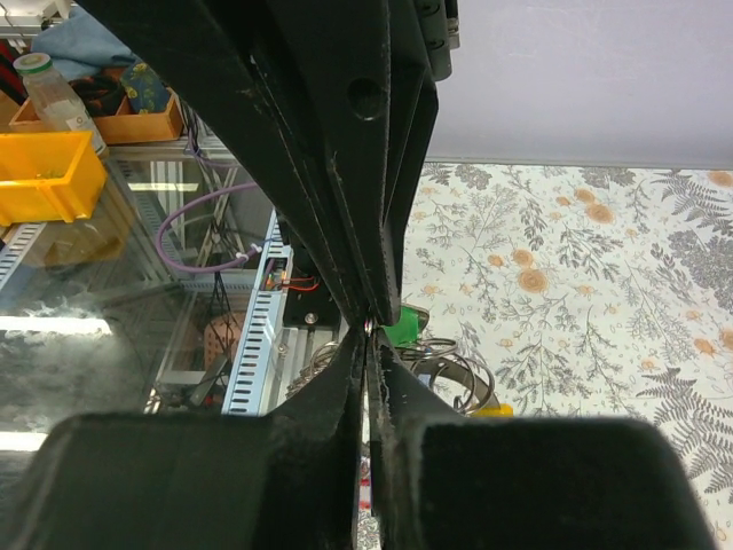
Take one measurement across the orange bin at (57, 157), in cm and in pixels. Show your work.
True size ≈ 13.3 cm
Edges: (50, 132), (54, 220)
Size in pixels = √((54 - 50)² + (220 - 132)²) = 88 px
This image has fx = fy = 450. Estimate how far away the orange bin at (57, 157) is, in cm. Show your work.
Depth = focal length · true size / size in pixels = 450 · 13.3 / 88 = 68.0 cm
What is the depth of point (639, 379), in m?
0.501
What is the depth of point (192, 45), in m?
0.082
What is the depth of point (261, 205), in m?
0.689
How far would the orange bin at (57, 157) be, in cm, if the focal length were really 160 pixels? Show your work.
Depth = focal length · true size / size in pixels = 160 · 13.3 / 88 = 24.2 cm
